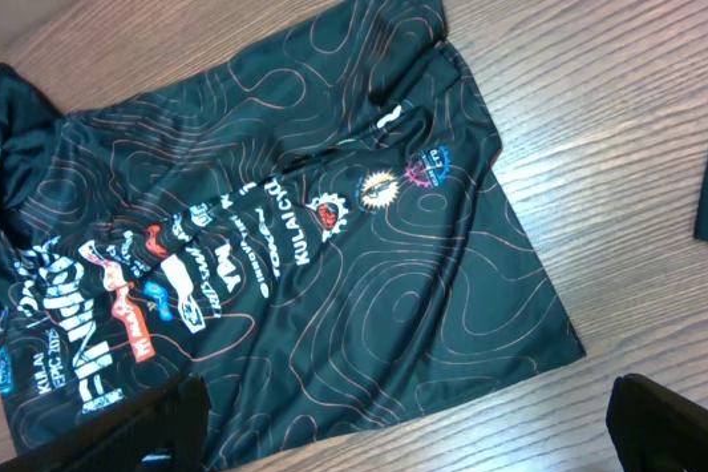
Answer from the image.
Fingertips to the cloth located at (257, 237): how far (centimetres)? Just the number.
36.5
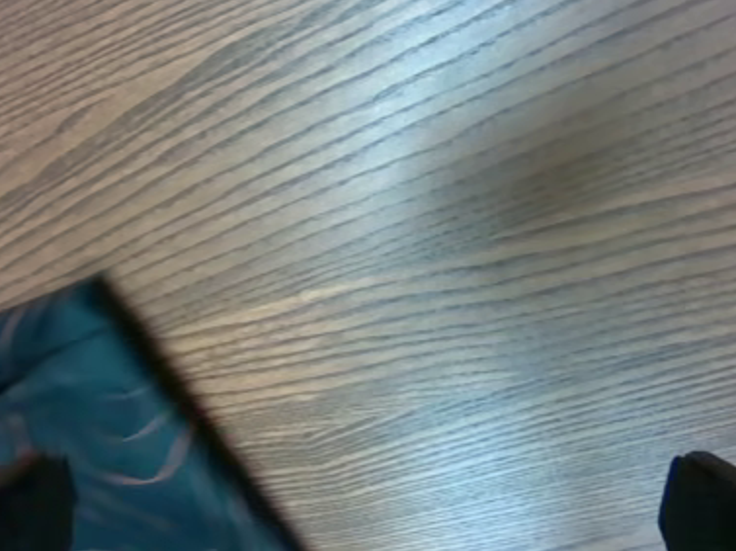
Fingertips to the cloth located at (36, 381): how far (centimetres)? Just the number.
31.3
